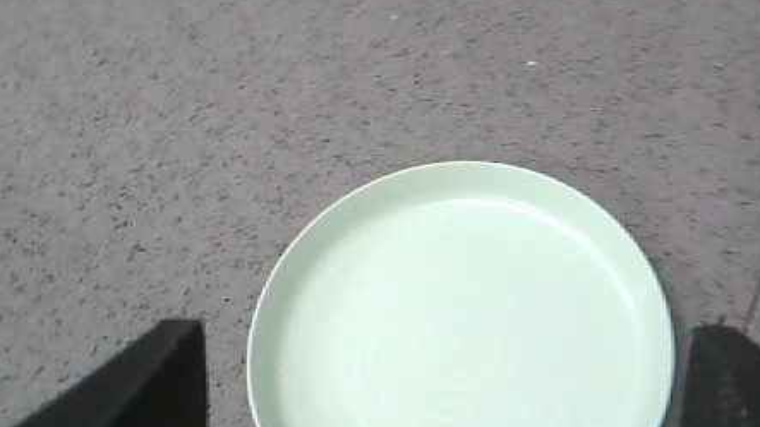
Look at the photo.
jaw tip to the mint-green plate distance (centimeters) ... 27.5
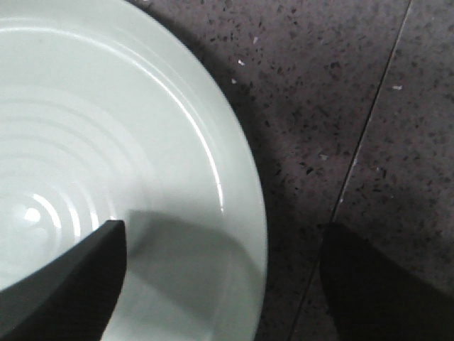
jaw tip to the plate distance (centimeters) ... 6.7
